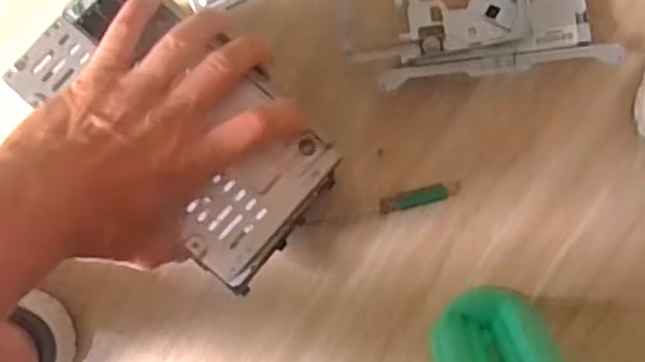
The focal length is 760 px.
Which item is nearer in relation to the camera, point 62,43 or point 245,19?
point 62,43

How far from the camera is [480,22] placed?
56.0cm

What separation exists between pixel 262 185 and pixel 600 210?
0.30 m

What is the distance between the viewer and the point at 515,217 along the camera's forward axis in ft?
1.98

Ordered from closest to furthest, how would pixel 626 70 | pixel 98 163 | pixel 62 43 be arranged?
pixel 98 163 < pixel 62 43 < pixel 626 70

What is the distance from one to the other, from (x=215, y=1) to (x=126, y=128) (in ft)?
0.83

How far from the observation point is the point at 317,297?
0.62 metres

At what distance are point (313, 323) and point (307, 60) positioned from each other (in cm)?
21.4

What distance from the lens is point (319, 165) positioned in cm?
43.0

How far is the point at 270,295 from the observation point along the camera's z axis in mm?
626

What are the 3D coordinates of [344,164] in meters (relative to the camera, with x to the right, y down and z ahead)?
(0.017, -0.013, 0.606)

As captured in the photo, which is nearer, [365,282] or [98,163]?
[98,163]

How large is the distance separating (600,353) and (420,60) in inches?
10.68

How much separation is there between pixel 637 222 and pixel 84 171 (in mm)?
429

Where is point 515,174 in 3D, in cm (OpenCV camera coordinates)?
(14.8, -0.6, 60.0)

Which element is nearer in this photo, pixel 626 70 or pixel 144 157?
pixel 144 157

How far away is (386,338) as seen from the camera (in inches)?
24.65

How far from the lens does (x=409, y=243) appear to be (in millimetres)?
612

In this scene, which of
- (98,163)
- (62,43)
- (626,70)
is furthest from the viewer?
(626,70)

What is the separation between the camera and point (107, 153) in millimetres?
358

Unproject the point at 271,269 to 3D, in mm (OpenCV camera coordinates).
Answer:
(-42, 72, 622)

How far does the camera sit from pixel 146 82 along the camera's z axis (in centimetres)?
37.9

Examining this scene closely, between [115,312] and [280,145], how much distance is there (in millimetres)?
296
